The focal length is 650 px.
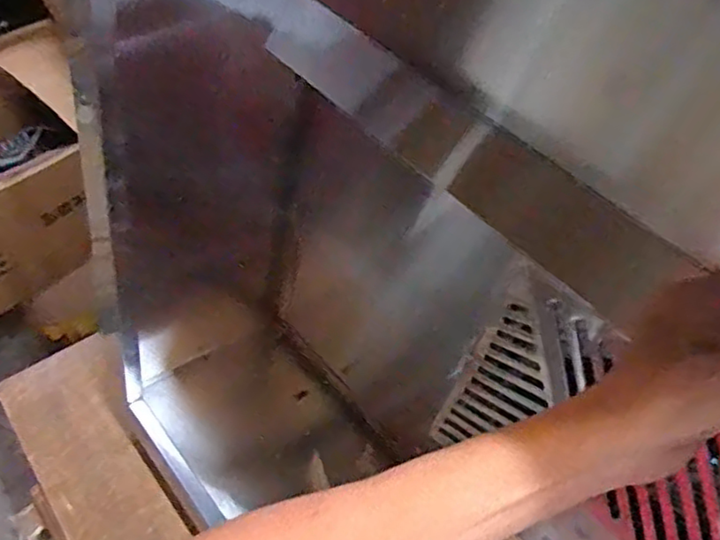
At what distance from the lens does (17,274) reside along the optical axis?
1.50 meters

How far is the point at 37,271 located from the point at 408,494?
145.2 centimetres

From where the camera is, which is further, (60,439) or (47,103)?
(47,103)

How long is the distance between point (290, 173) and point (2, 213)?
884 mm

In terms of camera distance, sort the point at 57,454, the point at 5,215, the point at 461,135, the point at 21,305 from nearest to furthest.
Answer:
1. the point at 57,454
2. the point at 461,135
3. the point at 5,215
4. the point at 21,305

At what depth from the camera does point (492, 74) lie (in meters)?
0.88

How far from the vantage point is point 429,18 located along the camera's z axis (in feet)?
2.61

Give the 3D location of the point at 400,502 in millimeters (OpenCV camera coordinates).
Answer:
(20, 114, 316)

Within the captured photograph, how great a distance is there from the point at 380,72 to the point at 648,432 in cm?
57.6

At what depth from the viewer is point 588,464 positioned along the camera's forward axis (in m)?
0.31

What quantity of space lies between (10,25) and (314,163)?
3.903ft

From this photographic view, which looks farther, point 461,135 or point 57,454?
point 461,135

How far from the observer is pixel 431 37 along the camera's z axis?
0.81m

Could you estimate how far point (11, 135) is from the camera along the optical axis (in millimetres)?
1575

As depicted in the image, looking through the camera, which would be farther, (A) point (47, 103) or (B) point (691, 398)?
(A) point (47, 103)

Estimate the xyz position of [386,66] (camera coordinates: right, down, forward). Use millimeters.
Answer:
(28, -233, 786)

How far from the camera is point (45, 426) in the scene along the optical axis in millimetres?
819

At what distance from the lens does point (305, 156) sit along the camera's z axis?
2.655ft

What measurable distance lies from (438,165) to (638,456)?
664 mm

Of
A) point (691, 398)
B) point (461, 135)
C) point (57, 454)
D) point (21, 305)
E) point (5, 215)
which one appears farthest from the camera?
point (21, 305)

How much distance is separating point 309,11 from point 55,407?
595 mm

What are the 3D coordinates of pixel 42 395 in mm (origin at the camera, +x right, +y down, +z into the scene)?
(-430, 170, 839)

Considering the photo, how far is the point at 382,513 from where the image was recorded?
0.32 meters
